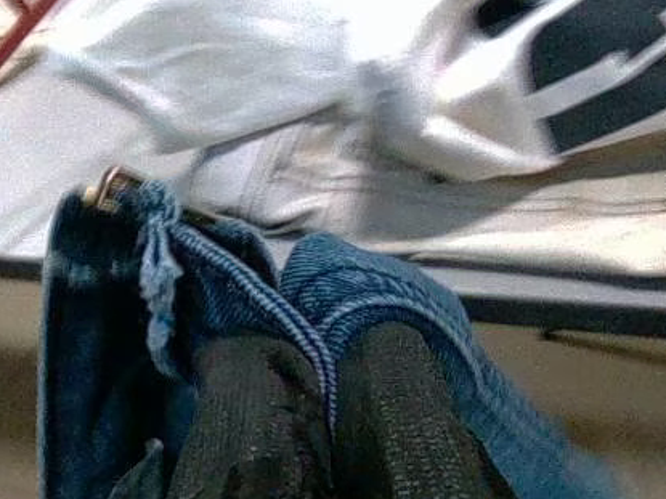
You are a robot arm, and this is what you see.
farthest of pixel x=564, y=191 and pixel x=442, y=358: pixel x=564, y=191
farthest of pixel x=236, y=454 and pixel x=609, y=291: pixel x=609, y=291
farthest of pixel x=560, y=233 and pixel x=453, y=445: pixel x=560, y=233
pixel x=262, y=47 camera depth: 23.0 cm
